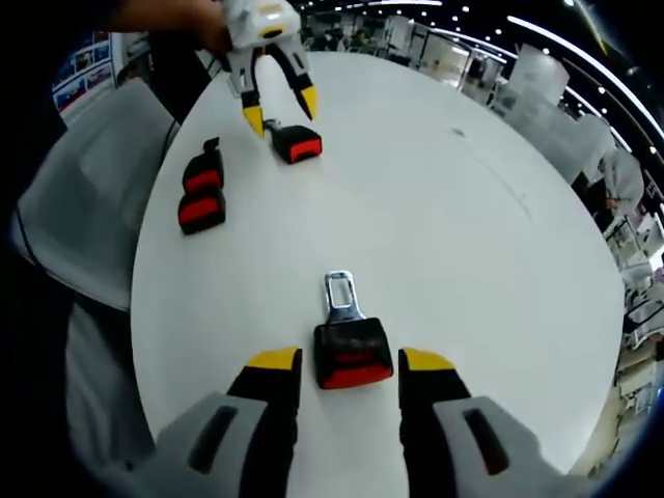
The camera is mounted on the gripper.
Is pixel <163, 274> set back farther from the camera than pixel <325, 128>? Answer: No.
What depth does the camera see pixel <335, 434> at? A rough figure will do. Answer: About 116 millimetres.
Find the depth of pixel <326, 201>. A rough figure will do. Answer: About 228 millimetres.
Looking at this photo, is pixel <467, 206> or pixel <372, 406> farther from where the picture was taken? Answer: Pixel <467, 206>.
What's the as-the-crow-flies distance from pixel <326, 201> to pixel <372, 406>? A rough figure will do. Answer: About 196 millimetres.
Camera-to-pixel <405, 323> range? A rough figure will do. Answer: About 166 millimetres.
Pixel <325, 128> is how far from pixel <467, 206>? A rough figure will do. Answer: About 254 millimetres.
